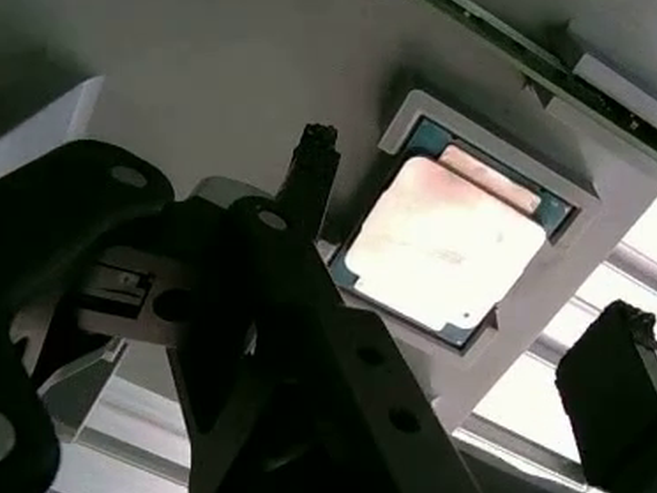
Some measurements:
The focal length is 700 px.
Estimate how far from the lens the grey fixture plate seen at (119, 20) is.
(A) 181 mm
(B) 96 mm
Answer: A
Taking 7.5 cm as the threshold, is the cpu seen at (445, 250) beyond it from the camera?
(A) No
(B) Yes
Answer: B
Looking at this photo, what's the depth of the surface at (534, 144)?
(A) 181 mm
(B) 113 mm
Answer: A
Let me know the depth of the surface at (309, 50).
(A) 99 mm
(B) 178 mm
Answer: B
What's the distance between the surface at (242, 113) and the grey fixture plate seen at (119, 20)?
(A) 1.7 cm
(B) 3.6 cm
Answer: B
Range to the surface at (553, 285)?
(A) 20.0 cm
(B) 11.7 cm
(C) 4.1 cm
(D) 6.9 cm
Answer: A
